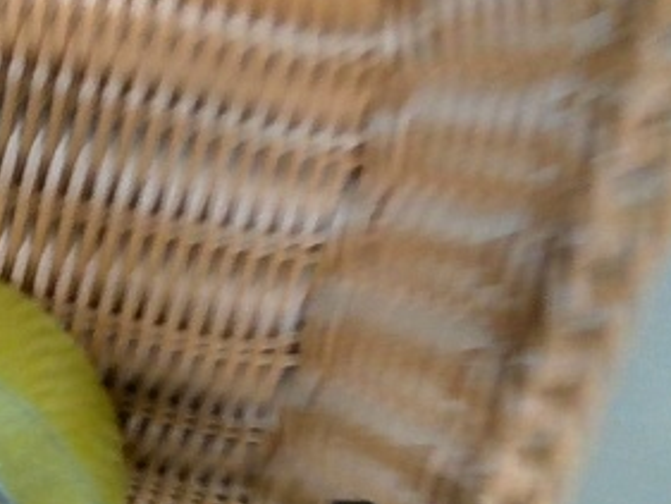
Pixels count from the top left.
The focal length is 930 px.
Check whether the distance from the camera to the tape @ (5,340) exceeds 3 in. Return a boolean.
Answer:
true
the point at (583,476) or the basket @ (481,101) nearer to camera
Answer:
basket @ (481,101)
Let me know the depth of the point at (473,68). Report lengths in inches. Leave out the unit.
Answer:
7.2
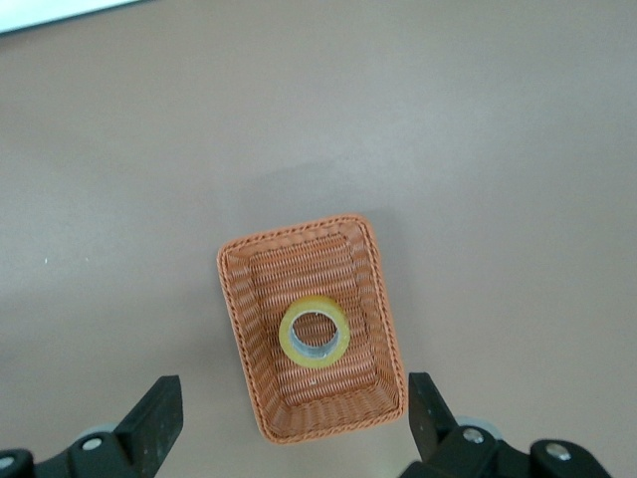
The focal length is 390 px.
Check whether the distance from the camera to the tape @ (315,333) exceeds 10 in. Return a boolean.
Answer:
true
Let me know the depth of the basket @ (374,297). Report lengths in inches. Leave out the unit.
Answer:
23.9
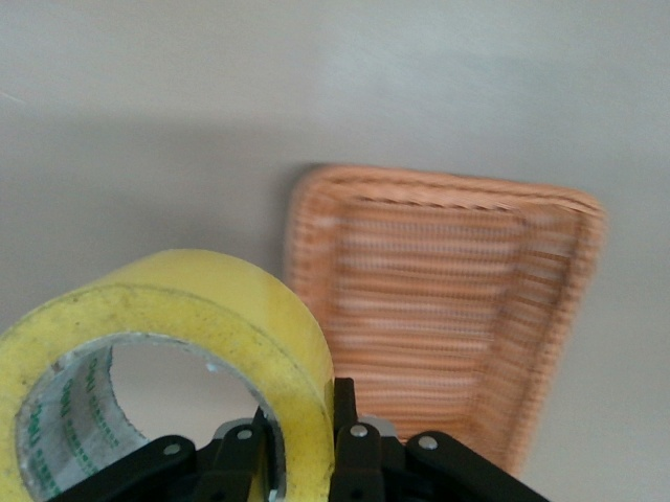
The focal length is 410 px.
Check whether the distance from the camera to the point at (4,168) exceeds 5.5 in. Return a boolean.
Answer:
true
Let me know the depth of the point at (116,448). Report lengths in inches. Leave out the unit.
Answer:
6.4
